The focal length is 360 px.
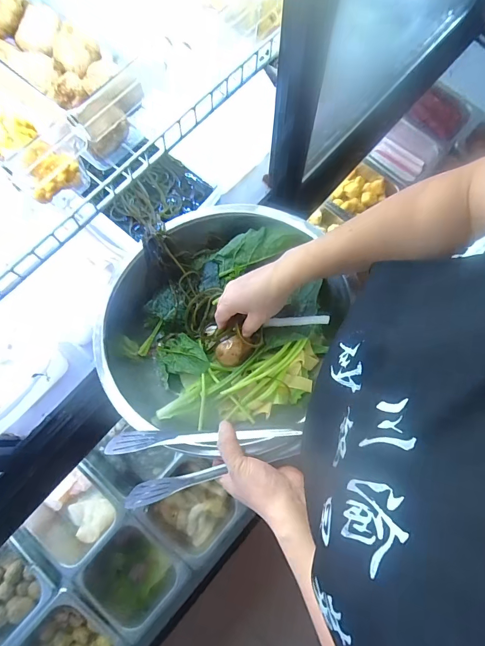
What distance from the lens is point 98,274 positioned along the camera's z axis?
613mm

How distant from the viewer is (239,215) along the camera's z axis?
1.838ft

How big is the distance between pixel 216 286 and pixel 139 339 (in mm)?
165

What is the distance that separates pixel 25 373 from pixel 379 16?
105.6cm

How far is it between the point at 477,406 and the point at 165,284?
493 mm

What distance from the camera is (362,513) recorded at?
200 millimetres

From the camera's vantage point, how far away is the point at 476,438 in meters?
0.17

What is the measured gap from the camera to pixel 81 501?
782 mm

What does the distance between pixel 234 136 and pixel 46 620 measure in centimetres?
107.5

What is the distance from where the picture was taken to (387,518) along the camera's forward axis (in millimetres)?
187

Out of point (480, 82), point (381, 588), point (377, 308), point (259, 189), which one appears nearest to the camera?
point (381, 588)

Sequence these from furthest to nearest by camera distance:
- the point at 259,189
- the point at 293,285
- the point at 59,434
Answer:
1. the point at 259,189
2. the point at 59,434
3. the point at 293,285

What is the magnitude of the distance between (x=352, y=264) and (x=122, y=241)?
0.37 metres

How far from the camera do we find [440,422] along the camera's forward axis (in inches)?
7.26

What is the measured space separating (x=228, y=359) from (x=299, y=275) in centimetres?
15.7

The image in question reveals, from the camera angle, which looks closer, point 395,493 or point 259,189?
point 395,493

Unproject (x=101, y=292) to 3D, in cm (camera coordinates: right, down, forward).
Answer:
(-23.9, -5.1, 61.0)

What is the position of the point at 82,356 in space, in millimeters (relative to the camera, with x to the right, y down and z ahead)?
(-267, 56, 598)

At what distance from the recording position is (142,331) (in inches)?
23.82

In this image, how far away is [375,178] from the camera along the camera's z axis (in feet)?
3.12

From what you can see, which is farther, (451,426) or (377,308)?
(377,308)

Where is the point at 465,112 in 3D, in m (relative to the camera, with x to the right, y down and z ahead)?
(0.599, -0.566, 0.979)

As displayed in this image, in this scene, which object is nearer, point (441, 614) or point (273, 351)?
point (441, 614)
